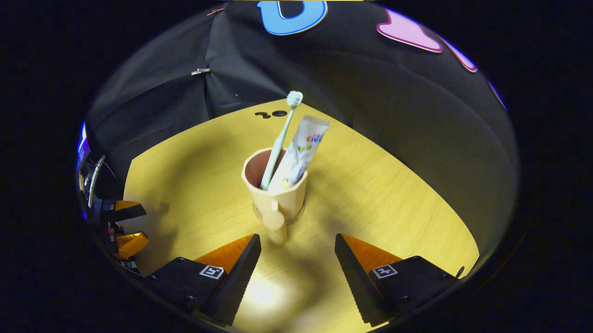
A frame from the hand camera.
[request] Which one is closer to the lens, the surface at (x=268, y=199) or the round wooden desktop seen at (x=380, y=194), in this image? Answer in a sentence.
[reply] The surface at (x=268, y=199) is closer.
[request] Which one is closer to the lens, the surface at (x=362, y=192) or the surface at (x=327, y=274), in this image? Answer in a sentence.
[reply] The surface at (x=327, y=274) is closer.
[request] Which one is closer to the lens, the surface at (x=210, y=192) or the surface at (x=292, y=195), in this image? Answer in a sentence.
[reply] The surface at (x=292, y=195) is closer.
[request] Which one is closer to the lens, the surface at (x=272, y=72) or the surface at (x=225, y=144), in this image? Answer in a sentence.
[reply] The surface at (x=225, y=144) is closer.
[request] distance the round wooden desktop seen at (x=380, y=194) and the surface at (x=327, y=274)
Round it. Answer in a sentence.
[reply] It's about 0.19 m.
